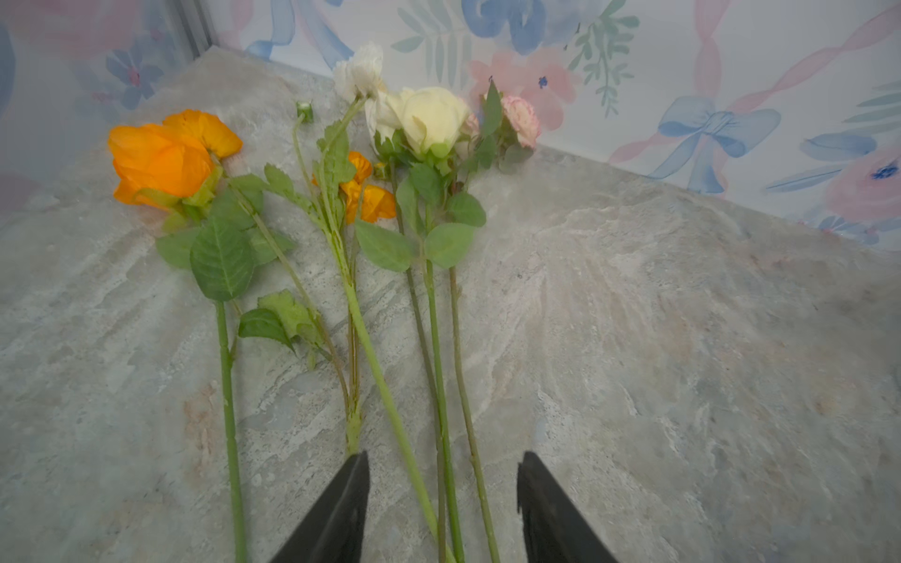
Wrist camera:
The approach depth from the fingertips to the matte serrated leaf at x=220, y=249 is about 16 centimeters.
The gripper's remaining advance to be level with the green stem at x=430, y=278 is 17 centimeters.
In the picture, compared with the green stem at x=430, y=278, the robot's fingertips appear lower.
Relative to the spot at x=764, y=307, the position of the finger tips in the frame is lower.
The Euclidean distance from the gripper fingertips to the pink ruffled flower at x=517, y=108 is 37 centimeters.
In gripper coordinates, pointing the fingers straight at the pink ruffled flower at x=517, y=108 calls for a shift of 9 centimeters right and 10 centimeters up.
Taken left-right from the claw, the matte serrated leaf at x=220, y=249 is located 16 centimeters left.
